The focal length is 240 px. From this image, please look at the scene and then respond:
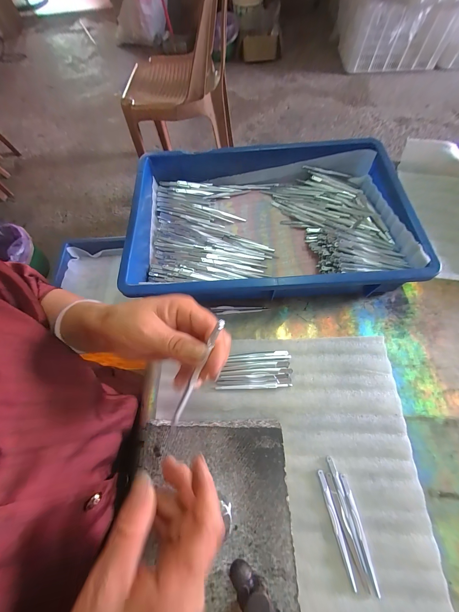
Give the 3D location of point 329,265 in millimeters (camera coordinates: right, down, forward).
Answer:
(150, -60, 356)

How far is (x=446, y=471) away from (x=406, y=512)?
72 mm

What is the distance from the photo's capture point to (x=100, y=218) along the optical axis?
1.257 m

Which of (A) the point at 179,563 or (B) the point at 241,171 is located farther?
(B) the point at 241,171

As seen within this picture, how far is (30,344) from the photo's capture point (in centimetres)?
21.8

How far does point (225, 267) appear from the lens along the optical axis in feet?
1.268

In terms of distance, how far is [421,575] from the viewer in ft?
0.793

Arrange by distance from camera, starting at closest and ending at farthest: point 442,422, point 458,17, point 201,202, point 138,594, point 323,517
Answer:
1. point 138,594
2. point 323,517
3. point 442,422
4. point 201,202
5. point 458,17

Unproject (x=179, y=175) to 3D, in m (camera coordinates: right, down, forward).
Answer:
(-0.096, -0.251, 0.455)

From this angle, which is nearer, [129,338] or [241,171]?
[129,338]

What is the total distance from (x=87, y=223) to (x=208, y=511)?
1426mm

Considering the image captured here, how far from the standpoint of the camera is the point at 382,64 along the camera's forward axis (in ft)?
5.272

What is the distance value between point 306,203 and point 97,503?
1.645ft

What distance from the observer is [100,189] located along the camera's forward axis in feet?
4.411

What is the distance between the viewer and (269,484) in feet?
0.776

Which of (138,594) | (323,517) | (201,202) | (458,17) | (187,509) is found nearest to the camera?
(138,594)

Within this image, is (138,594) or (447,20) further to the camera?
(447,20)

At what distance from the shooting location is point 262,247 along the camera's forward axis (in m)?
0.414

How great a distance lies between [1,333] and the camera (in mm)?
201

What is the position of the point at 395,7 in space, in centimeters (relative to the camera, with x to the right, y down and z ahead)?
(89.7, -160.7, 127.8)

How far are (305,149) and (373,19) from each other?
1.712 metres

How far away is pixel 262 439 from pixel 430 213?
0.500m

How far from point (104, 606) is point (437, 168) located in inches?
28.99
